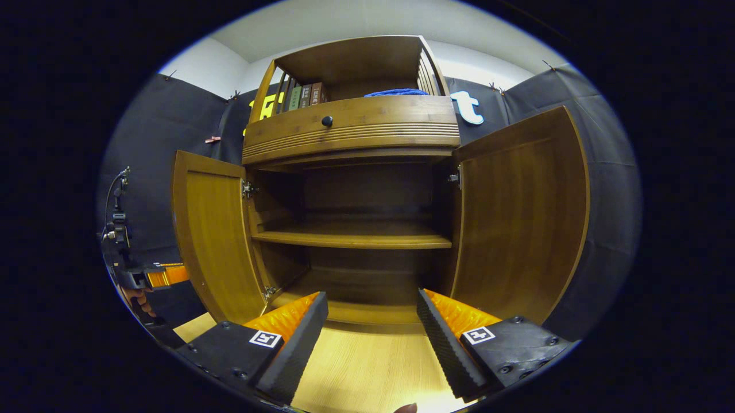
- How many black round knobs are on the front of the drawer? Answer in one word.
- One
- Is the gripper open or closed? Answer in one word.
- Open
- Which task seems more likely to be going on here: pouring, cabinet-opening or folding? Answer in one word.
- Cabinet-opening
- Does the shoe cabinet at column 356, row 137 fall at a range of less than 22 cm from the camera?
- no
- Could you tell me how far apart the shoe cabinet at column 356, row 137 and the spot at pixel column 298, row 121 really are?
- 15.6 cm
